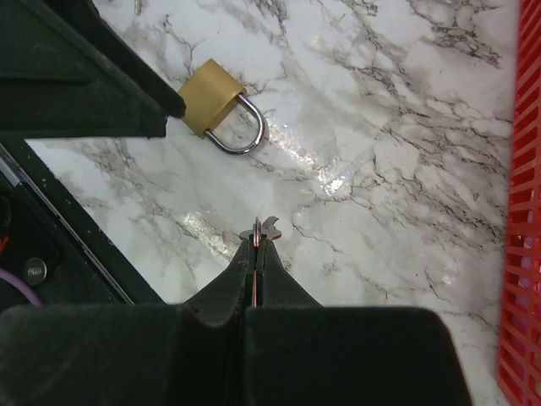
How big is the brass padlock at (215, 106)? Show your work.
Real size ≈ 9.9 cm
Edges: (188, 79), (256, 147)
Size in the image = √((256 - 188)² + (147 - 79)²) = 96 px
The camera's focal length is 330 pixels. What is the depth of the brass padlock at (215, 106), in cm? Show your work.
Depth = focal length × real size / size in the image = 330 × 9.9 / 96 = 34.0 cm
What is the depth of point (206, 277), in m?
0.33
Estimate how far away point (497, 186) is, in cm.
28.3
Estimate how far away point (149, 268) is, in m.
0.34
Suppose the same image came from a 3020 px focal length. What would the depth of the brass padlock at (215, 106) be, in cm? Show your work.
Depth = focal length × real size / size in the image = 3020 × 9.9 / 96 = 311.4 cm
